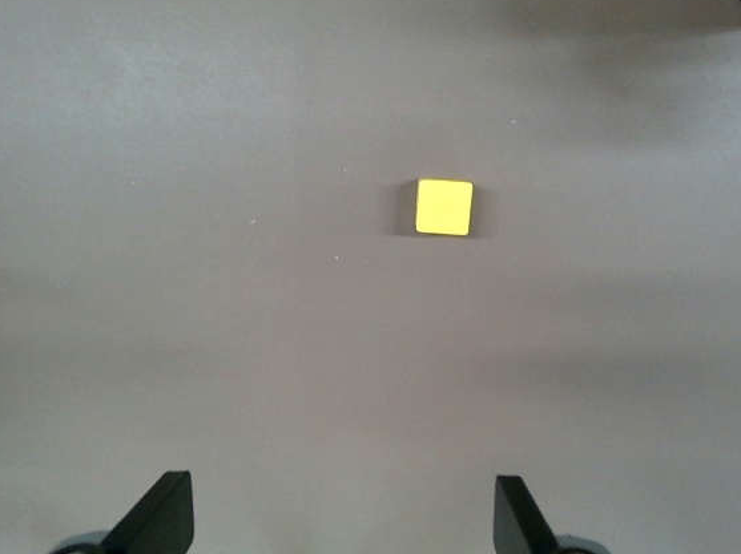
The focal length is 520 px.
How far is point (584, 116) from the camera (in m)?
0.51
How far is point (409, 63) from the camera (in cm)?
49.8
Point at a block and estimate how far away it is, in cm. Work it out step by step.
Pixel: (442, 206)
Edges: (415, 205), (472, 209)
Apparent size = sqrt((472 - 415)**2 + (209 - 205)**2) = 57 px
Real size ~ 5.4 cm
Depth = focal length * real size / apparent size = 520 * 5.4 / 57 = 49.3 cm
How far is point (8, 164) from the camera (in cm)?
54.0
